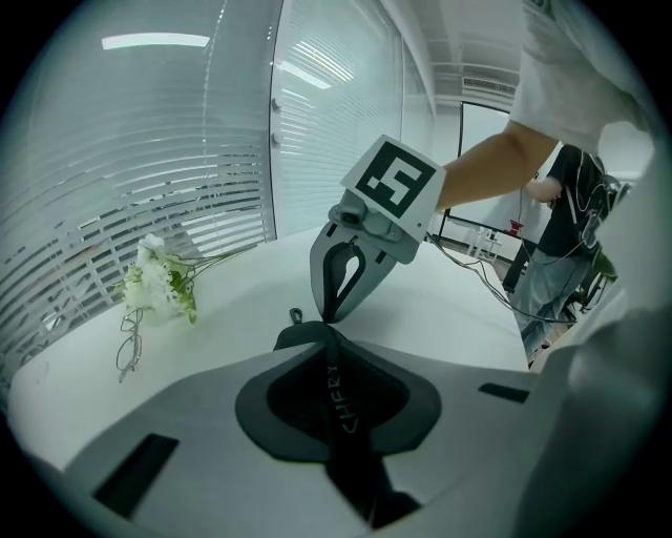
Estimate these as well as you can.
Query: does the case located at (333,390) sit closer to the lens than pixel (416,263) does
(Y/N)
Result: Y
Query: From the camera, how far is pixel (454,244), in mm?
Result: Measured from the camera, pixel (454,244) is 2645 mm away.
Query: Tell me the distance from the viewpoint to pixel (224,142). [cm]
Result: Pixel (224,142) sits 24.9 cm from the camera.
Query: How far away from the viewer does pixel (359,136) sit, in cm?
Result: The camera sees pixel (359,136) at a depth of 60.6 cm.
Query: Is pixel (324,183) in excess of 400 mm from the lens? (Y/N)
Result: Y
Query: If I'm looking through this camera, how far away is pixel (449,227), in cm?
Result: Looking through the camera, pixel (449,227) is about 261.3 cm away.
